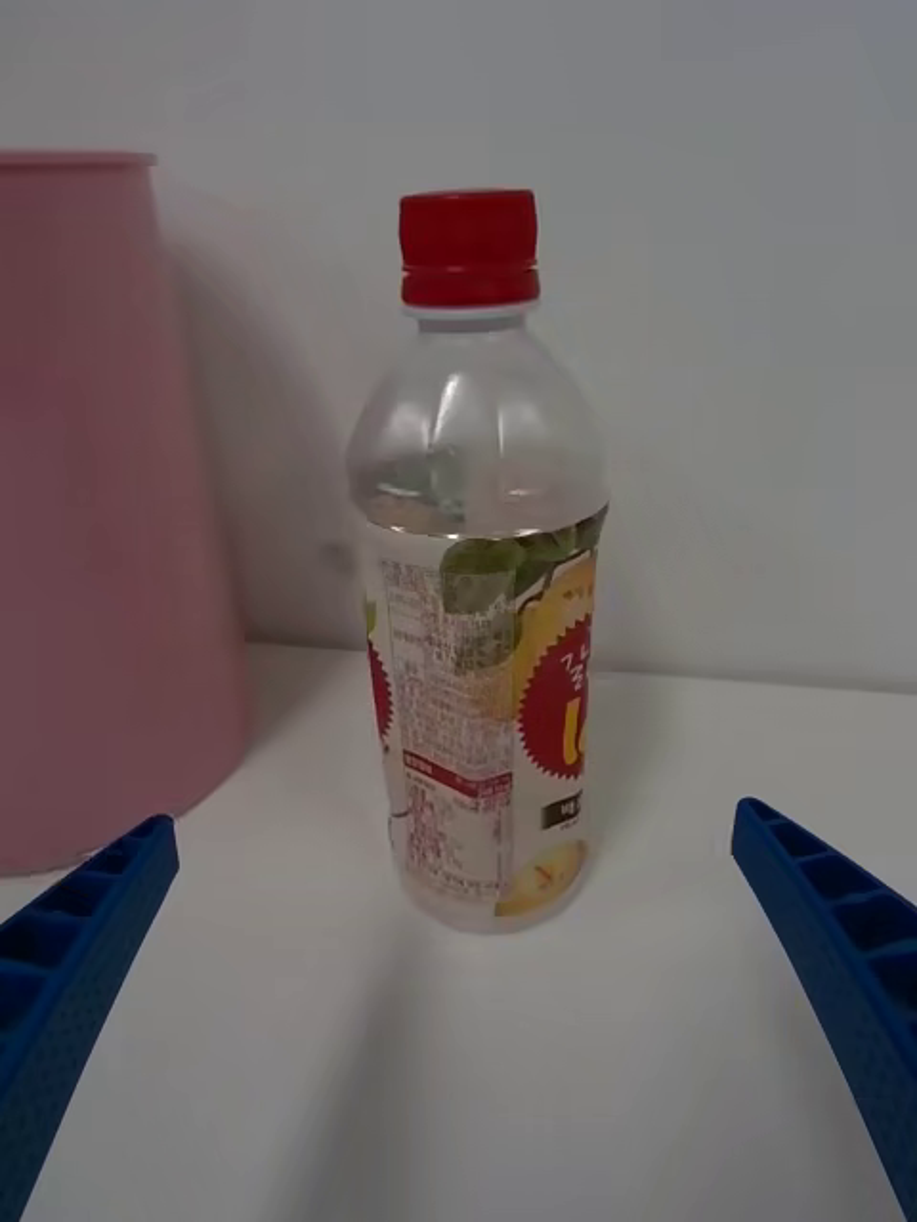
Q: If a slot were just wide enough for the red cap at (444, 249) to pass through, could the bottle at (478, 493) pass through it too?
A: no
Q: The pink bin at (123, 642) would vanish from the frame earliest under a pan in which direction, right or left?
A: right
